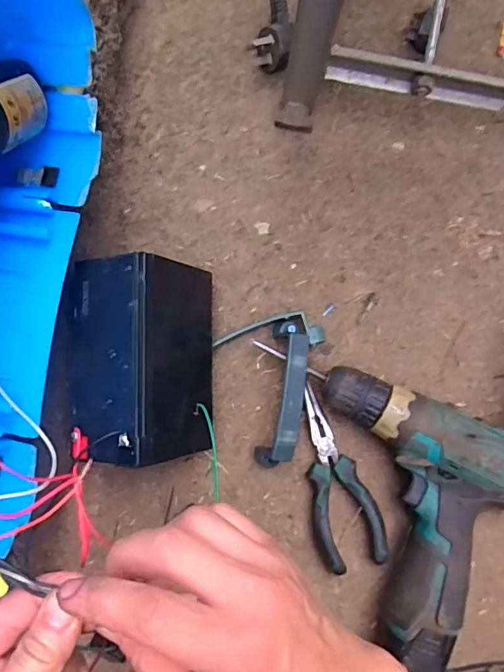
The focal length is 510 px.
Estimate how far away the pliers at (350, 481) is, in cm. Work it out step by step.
Edges: (303, 399), (346, 571)
Actual span parallel to the image plane ~ 15.2 cm
Apparent span = sqrt((346 - 303)**2 + (571 - 399)**2) = 177 px
Depth = focal length * actual span / apparent span = 510 * 15.2 / 177 = 43.8 cm
